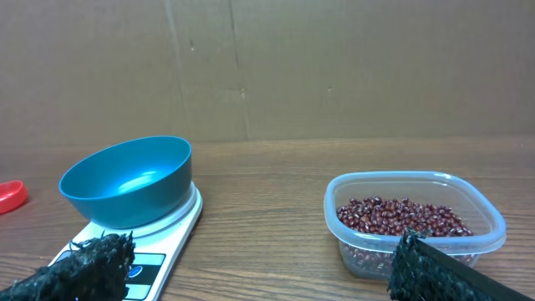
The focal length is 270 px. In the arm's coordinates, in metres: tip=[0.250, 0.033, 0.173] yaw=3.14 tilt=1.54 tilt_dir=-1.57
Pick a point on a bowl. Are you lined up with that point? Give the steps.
Bowl: pixel (138, 168)
Where the gripper would land if it went straight down: below the image
Gap right in the image ≈ -0.223 m
Gap up in the image ≈ 0.311 m
Image right, in the arm's axes = (cos(yaw), sin(yaw)) = (cos(3.14), sin(3.14)) = (-1.000, 0.002)
Image up, in the arm's axes = (-sin(yaw), cos(yaw)) = (-0.002, -1.000)
Move = gap right · image right + gap up · image up = -0.223 · (-1.000, 0.002) + 0.311 · (-0.002, -1.000) = (0.222, -0.311) m
New position = tip + move = (0.250, 0.033) + (0.222, -0.311) = (0.472, -0.278) m
Length of the move = √(0.222² + (-0.311)²) = 0.382 m
Lined up (within 0.02 m)? 0.382 ≥ 0.02, so no
